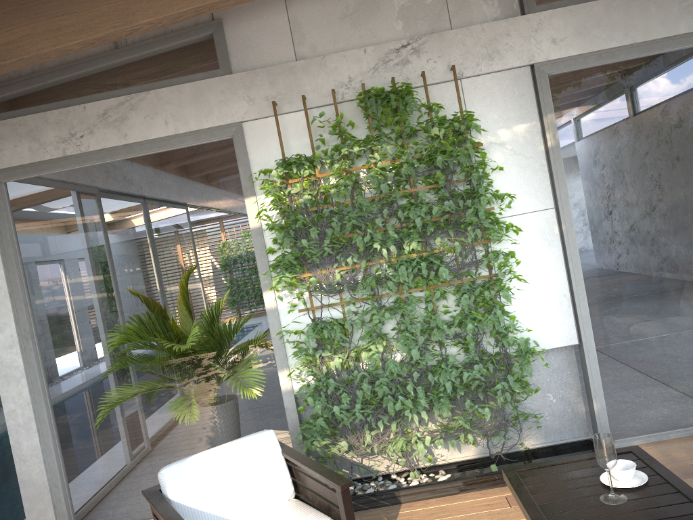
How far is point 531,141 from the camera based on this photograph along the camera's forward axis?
4.04 meters

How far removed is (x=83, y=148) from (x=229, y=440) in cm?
226

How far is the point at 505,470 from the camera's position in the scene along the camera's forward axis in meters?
3.10

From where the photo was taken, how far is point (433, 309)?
4015mm

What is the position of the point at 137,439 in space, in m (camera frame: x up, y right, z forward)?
(-1.27, -1.47, 4.24)

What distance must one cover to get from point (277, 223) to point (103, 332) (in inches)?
59.0

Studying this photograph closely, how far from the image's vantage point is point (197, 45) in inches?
162

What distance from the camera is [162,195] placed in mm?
4158

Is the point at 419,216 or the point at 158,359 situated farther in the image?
the point at 158,359

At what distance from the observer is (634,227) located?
406 centimetres

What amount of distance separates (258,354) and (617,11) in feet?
10.9

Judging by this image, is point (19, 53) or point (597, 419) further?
point (597, 419)

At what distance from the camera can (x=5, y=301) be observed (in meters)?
4.17

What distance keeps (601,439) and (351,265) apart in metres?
1.84

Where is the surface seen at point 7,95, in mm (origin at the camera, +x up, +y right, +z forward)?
(1137, -2338, 4143)

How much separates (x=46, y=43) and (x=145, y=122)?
2.45 ft

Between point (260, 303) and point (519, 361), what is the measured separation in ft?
6.04

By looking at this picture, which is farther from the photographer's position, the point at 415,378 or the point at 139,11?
the point at 415,378

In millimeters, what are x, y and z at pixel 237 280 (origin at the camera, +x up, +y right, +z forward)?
(-143, -754, 4164)

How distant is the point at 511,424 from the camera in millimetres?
3994

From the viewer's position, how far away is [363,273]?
3.92m
